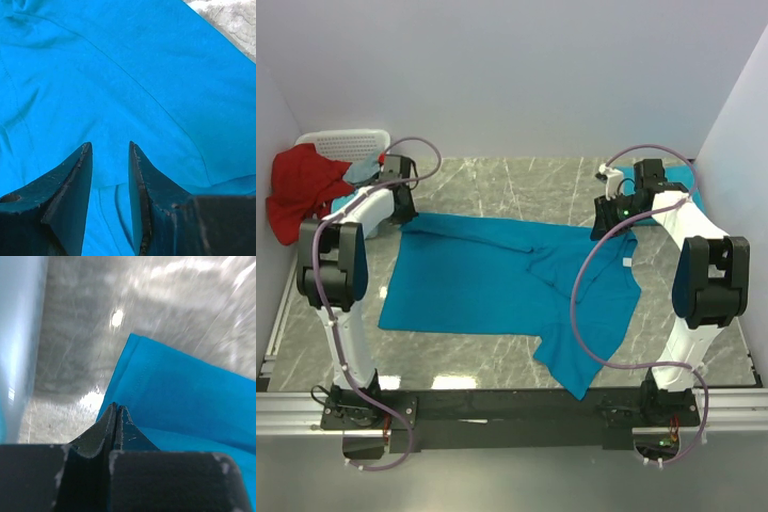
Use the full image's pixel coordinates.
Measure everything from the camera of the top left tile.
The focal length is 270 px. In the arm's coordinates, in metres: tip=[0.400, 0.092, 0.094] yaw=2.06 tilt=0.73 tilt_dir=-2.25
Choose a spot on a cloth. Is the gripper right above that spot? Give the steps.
Cloth: pixel (66, 56)
Going straight down, the gripper lands at: (145, 119)
Offset right in the image ≈ -0.069 m
Offset up in the image ≈ 0.051 m
Image right, in the arm's axes = (cos(yaw), sin(yaw)) = (cos(2.06), sin(2.06)) = (-0.470, 0.883)
Image up, in the arm's axes = (-sin(yaw), cos(yaw)) = (-0.883, -0.470)
Move = offset right * image right + offset up * image up = -0.069 * (-0.470, 0.883) + 0.051 * (-0.883, -0.470) = (-0.013, -0.085) m
Goal = tip + move = (0.400, 0.092) + (-0.013, -0.085) = (0.387, 0.007) m
Distance to move = sqrt((-0.013)^2 + (-0.085)^2) = 0.086 m
Lined up (within 0.02 m)? 0.086 >= 0.02, so no
